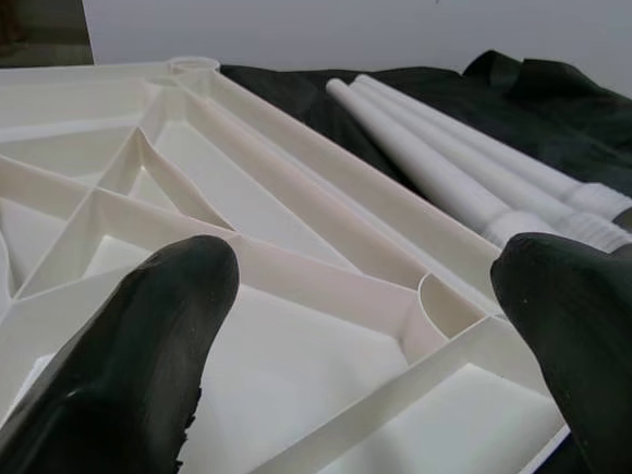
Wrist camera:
From where this photo was taken, how far away is the point at (585, 266) in millimeters? Just the number. 71
Find the depth of the point at (19, 299). (in millimeters) Just the number. 169
How far is it from the point at (335, 238) over to the point at (19, 299) in millimeters? Just the number. 156
What's the distance to the point at (415, 162) from the camera position in millimeters? Just the number. 344
Please report the distance between the lens and the point at (335, 238). (in millimeters) Just the number. 262
In this picture, how far from the camera is the point at (608, 311) in millimeters? Just the number. 65
